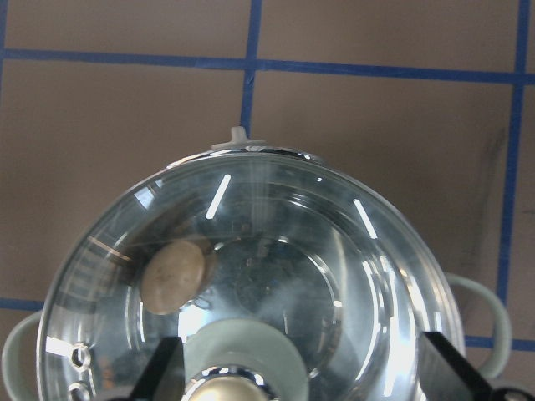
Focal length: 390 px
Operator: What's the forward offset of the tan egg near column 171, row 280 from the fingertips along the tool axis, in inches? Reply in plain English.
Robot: In the pointing direction, the distance still to close between the jaws and the tan egg near column 171, row 280 is 4.5 inches.
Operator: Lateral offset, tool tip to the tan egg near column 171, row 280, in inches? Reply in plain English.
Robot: Centering the tool tip on the tan egg near column 171, row 280 calls for a sideways translation of 3.2 inches left.
